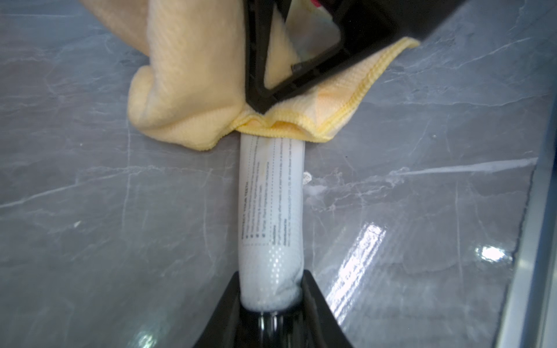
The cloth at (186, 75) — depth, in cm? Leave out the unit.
8.0
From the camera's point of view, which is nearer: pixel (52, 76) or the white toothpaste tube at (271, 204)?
white toothpaste tube at (271, 204)
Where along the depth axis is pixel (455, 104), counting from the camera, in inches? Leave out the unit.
6.1
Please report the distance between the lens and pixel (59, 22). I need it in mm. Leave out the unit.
156
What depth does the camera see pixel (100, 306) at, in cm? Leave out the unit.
9.0
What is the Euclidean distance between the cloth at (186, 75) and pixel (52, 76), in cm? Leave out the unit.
13.4
